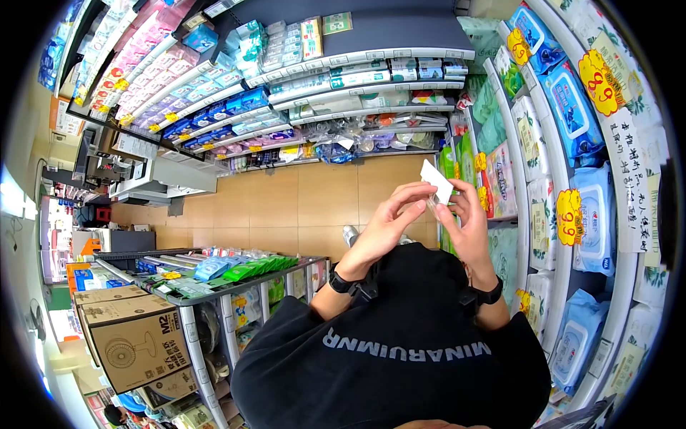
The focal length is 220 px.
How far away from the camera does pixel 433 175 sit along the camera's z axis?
363mm

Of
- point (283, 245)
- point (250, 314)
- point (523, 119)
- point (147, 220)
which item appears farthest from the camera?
point (147, 220)

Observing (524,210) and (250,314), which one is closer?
(524,210)

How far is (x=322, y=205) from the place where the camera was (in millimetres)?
1700

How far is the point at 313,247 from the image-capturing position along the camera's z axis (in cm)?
171.6

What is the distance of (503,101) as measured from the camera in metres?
0.440

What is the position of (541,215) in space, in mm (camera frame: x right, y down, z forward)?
(459, 3, 342)

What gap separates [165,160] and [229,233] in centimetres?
93.3

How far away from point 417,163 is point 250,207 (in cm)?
145.6

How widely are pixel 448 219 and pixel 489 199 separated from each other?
541mm

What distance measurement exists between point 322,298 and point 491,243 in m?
0.623

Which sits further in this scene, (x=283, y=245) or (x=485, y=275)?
(x=283, y=245)

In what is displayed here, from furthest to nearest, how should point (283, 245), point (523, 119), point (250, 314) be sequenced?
point (283, 245) → point (250, 314) → point (523, 119)

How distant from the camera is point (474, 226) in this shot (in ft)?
0.957

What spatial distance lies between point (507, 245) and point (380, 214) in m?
0.509

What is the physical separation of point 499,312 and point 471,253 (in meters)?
0.169

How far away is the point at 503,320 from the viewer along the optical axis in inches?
12.16

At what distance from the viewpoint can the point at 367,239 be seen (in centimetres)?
33.3

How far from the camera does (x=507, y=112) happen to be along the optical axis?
43.2 centimetres

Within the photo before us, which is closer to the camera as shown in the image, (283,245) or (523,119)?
(523,119)

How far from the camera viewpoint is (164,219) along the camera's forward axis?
88.50 inches

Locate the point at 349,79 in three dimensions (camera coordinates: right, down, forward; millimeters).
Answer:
(45, -548, 783)

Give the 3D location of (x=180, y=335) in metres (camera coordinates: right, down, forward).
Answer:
(-0.450, 0.346, 0.436)
